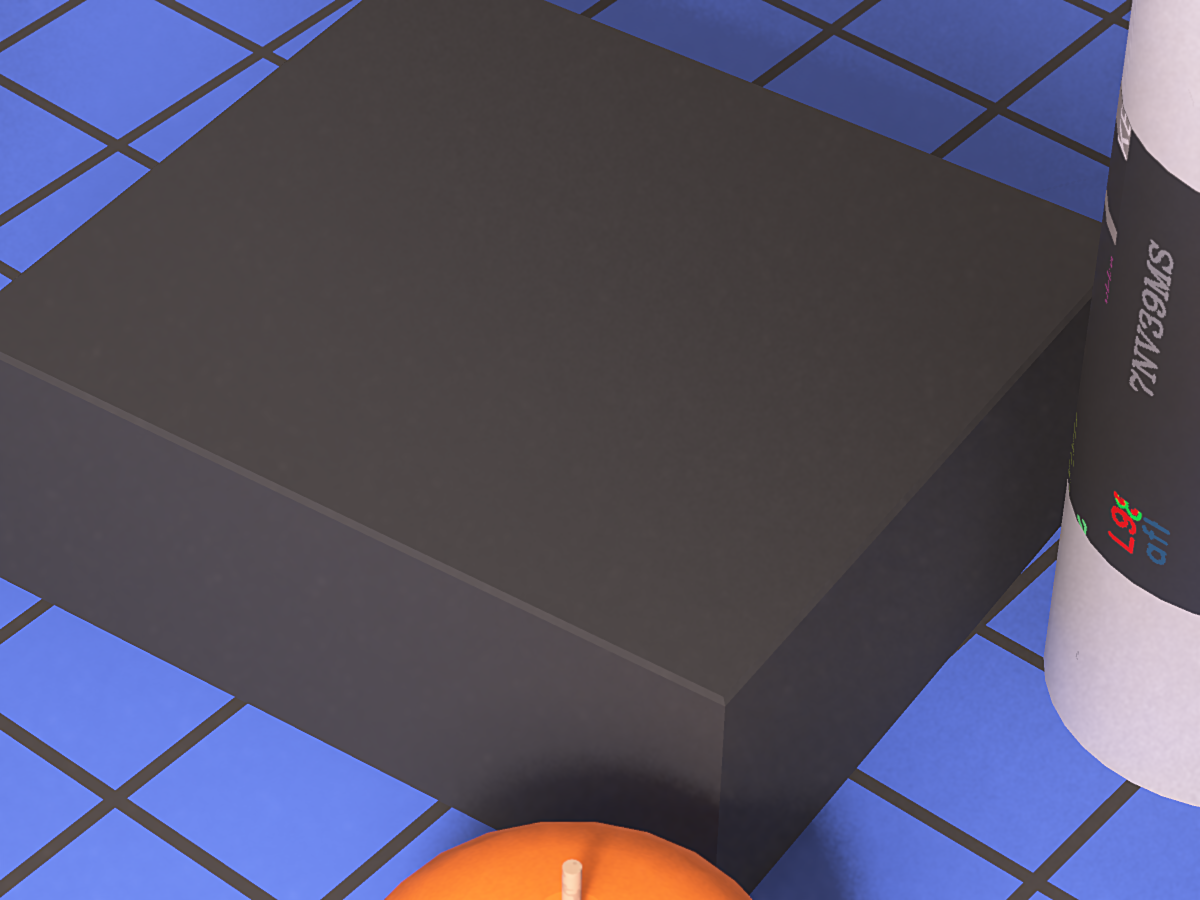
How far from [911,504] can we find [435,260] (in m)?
0.091

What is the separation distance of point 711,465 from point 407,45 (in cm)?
11.8

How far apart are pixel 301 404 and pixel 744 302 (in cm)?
7.3

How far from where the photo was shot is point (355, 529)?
55.7cm

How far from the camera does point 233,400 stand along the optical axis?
1.895 ft

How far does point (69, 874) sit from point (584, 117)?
0.156 metres

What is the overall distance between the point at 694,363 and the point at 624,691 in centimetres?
6.6

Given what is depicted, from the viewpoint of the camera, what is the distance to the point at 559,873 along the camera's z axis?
0.492 metres

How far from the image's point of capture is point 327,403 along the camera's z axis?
0.577 metres

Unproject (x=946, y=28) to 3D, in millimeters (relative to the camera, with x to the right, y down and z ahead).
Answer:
(68, -83, 743)

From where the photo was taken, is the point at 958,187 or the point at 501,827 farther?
the point at 958,187

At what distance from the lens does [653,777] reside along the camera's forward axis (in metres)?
0.550

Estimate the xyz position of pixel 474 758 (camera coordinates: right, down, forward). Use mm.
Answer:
(-19, 47, 573)

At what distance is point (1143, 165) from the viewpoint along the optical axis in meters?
0.526

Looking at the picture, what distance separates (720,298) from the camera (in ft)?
1.961

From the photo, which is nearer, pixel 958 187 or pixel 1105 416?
pixel 1105 416

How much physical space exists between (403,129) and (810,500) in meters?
0.111

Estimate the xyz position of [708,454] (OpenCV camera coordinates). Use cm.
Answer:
(1.6, 0.1, 57.0)

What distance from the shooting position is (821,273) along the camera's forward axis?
60.3 cm

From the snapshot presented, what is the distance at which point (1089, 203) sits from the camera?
70.2 cm
